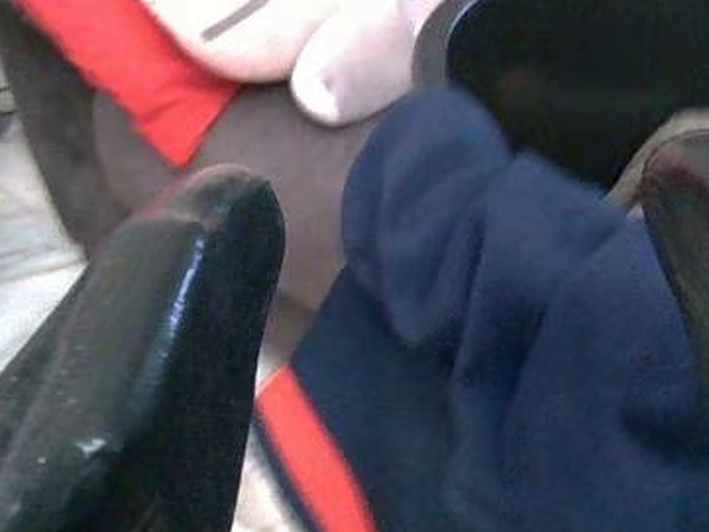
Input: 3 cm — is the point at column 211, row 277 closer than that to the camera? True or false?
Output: false
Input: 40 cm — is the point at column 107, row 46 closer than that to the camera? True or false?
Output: false
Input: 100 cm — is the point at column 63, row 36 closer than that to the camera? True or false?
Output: true
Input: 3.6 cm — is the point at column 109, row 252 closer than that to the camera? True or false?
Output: false
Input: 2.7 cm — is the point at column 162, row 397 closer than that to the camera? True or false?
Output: false
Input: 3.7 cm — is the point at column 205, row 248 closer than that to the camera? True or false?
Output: false
